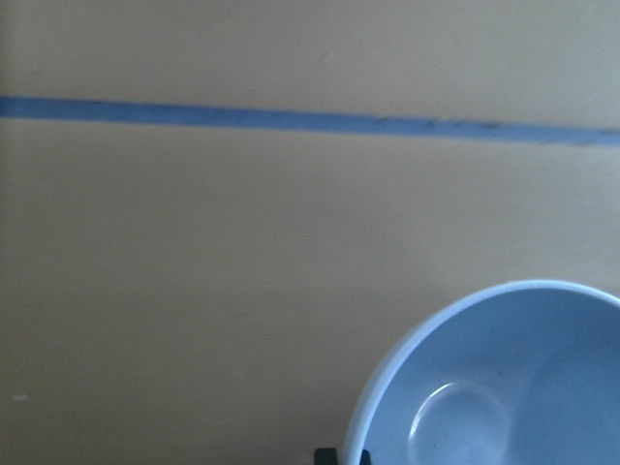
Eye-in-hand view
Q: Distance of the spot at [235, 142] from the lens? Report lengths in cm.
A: That's 22.8cm.
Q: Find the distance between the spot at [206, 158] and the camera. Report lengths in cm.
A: About 22.5cm from the camera.
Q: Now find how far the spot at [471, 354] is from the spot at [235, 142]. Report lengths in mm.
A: About 149mm.
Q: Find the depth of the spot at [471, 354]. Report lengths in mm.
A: Roughly 193mm.
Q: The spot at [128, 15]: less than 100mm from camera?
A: nope
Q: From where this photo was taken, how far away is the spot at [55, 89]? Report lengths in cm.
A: Somewhere near 21.4cm.
